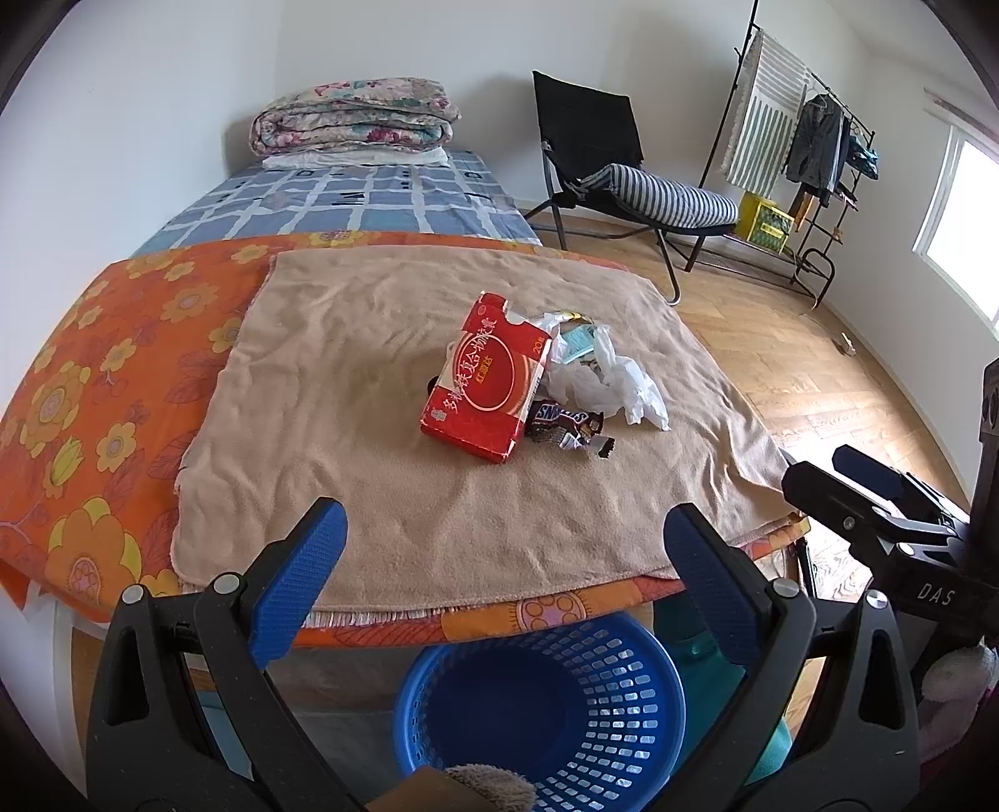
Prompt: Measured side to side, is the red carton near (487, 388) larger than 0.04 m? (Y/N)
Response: Y

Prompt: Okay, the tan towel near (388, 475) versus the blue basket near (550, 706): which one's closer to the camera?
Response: That's the tan towel.

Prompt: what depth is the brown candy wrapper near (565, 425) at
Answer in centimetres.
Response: Approximately 33.6 cm.

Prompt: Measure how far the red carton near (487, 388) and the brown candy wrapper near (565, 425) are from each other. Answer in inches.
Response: It comes to 3.0 in.

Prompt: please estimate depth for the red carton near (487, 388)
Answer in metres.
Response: Estimated at 0.335 m.

